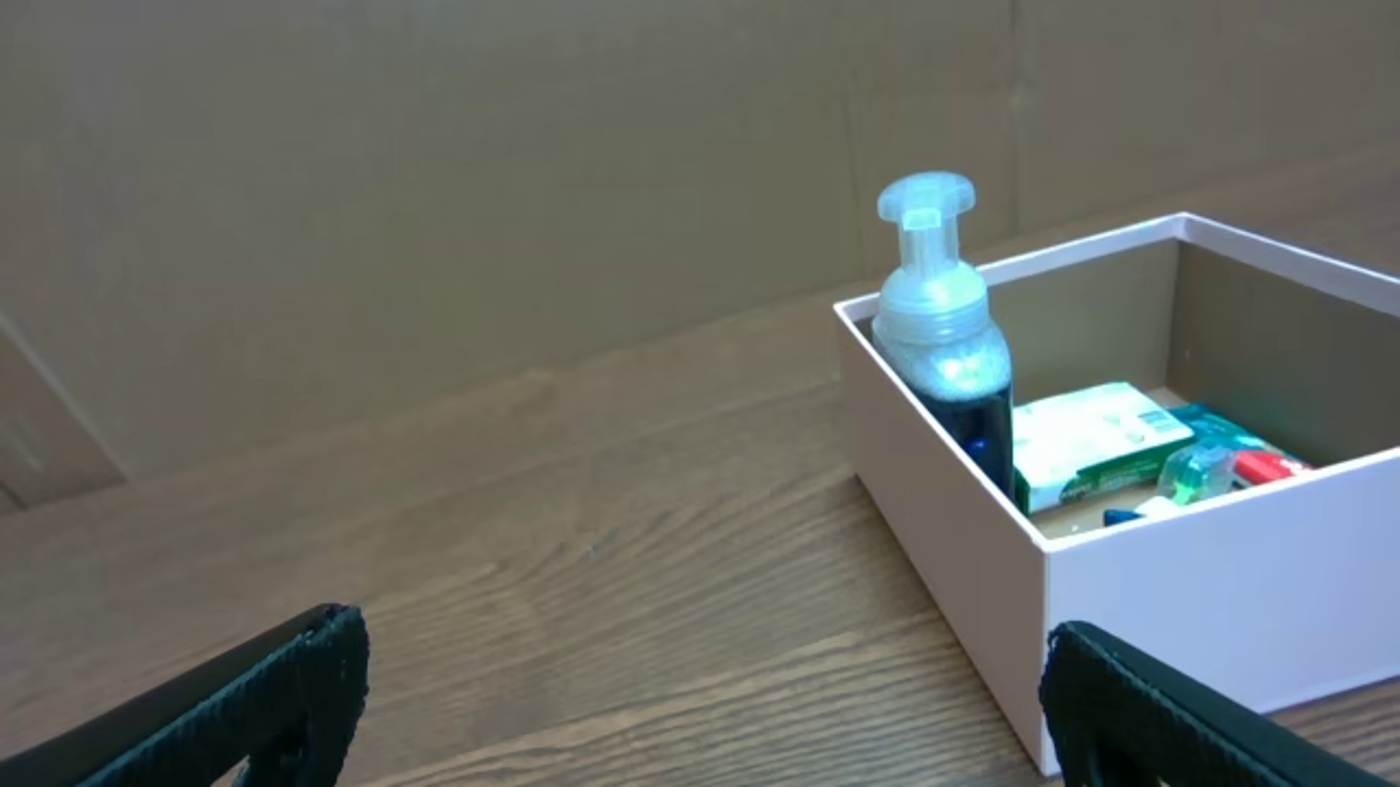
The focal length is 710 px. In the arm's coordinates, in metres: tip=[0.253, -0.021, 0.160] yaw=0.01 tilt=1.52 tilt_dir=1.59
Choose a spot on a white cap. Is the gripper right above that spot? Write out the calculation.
White cap: at (935, 287)
Spot straight below the gripper: below the picture
Gap right in the picture: about 0.084 m
Gap up in the picture: about 0.195 m
Picture right, in the arm's axes = (cos(yaw), sin(yaw)) = (cos(0.01), sin(0.01)) = (1.000, 0.010)
Picture up, in the arm's axes = (-sin(yaw), cos(yaw)) = (-0.010, 1.000)
Move = gap right * picture right + gap up * picture up = 0.084 * (1.000, 0.010) + 0.195 * (-0.010, 1.000) = (0.082, 0.196) m
Goal = tip + move = (0.253, -0.021) + (0.082, 0.196) = (0.335, 0.175) m
Distance to move = sqrt(0.082^2 + 0.196^2) = 0.212 m
Lined up (within 0.02 m)? 0.212 >= 0.02, so no
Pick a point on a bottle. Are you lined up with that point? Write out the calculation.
Bottle: at (941, 342)
Spot straight below the gripper: below the picture
Gap right in the picture: about 0.083 m
Gap up in the picture: about 0.186 m
Picture right, in the arm's axes = (cos(yaw), sin(yaw)) = (cos(0.01), sin(0.01)) = (1.000, 0.010)
Picture up, in the arm's axes = (-sin(yaw), cos(yaw)) = (-0.010, 1.000)
Move = gap right * picture right + gap up * picture up = 0.083 * (1.000, 0.010) + 0.186 * (-0.010, 1.000) = (0.081, 0.187) m
Goal = tip + move = (0.253, -0.021) + (0.081, 0.187) = (0.334, 0.166) m
Distance to move = sqrt(0.081^2 + 0.187^2) = 0.204 m
Lined up (within 0.02 m)? 0.204 >= 0.02, so no
